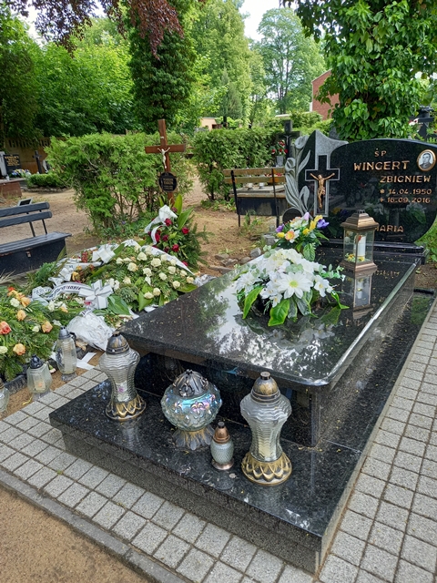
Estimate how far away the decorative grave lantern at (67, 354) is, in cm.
249.0
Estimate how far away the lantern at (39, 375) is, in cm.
237.8
